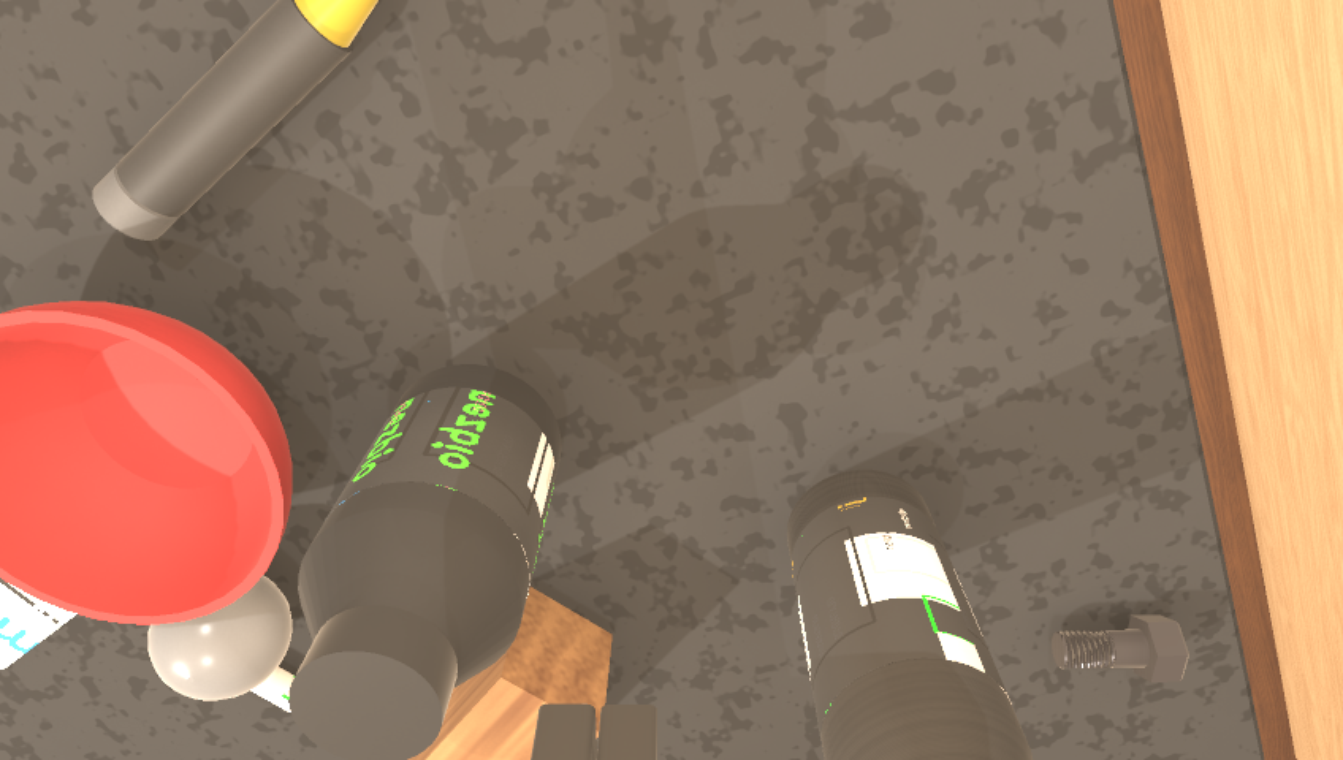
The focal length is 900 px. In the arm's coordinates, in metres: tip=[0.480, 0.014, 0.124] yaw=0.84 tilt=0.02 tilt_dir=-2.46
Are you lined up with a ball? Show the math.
Ball: at (225, 645)
Going straight down, the gripper lands at: (635, 398)
Offset right in the image ≈ -0.117 m
Offset up in the image ≈ -0.064 m
Image right, in the arm's axes = (cos(yaw), sin(yaw)) = (cos(0.84), sin(0.84)) = (0.667, 0.745)
Image up, in the arm's axes = (-sin(yaw), cos(yaw)) = (-0.745, 0.667)
Move = offset right * image right + offset up * image up = -0.117 * (0.667, 0.745) + (-0.064) * (-0.745, 0.667) = (-0.030, -0.130) m
Target = tip + move = (0.480, 0.014) + (-0.030, -0.130) = (0.450, -0.116) m
Length of the move = sqrt((-0.030)^2 + (-0.130)^2) = 0.133 m
Lined up (within 0.02 m)? 0.133 >= 0.02, so no
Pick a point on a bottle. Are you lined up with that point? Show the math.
Bottle: at (423, 561)
Going straight down, the gripper lands at: (635, 398)
Offset right in the image ≈ -0.040 m
Offset up in the image ≈ 0.003 m
Image right, in the arm's axes = (cos(yaw), sin(yaw)) = (cos(0.84), sin(0.84)) = (0.667, 0.745)
Image up, in the arm's axes = (-sin(yaw), cos(yaw)) = (-0.745, 0.667)
Move = offset right * image right + offset up * image up = -0.040 * (0.667, 0.745) + 0.003 * (-0.745, 0.667) = (-0.029, -0.028) m
Target = tip + move = (0.480, 0.014) + (-0.029, -0.028) = (0.451, -0.014) m
Length of the move = sqrt((-0.029)^2 + (-0.028)^2) = 0.040 m
Lined up (within 0.02 m)? 0.040 >= 0.02, so no
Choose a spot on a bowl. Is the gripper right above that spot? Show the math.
Bowl: at (133, 464)
Going straight down, the gripper lands at: (635, 398)
Offset right in the image ≈ -0.150 m
Offset up in the image ≈ -0.023 m
Image right, in the arm's axes = (cos(yaw), sin(yaw)) = (cos(0.84), sin(0.84)) = (0.667, 0.745)
Image up, in the arm's axes = (-sin(yaw), cos(yaw)) = (-0.745, 0.667)
Move = offset right * image right + offset up * image up = -0.150 * (0.667, 0.745) + (-0.023) * (-0.745, 0.667) = (-0.083, -0.127) m
Target = tip + move = (0.480, 0.014) + (-0.083, -0.127) = (0.397, -0.113) m
Length of the move = sqrt((-0.083)^2 + (-0.127)^2) = 0.152 m
Lined up (within 0.02 m)? 0.152 >= 0.02, so no
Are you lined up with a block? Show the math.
Block: at (525, 681)
Going straight down, the gripper lands at: (635, 398)
Offset right in the image ≈ -0.030 m
Offset up in the image ≈ -0.073 m
Image right, in the arm's axes = (cos(yaw), sin(yaw)) = (cos(0.84), sin(0.84)) = (0.667, 0.745)
Image up, in the arm's axes = (-sin(yaw), cos(yaw)) = (-0.745, 0.667)
Move = offset right * image right + offset up * image up = -0.030 * (0.667, 0.745) + (-0.073) * (-0.745, 0.667) = (0.034, -0.071) m
Target = tip + move = (0.480, 0.014) + (0.034, -0.071) = (0.514, -0.057) m
Length of the move = sqrt(0.034^2 + (-0.071)^2) = 0.079 m
Lined up (within 0.02 m)? 0.079 >= 0.02, so no
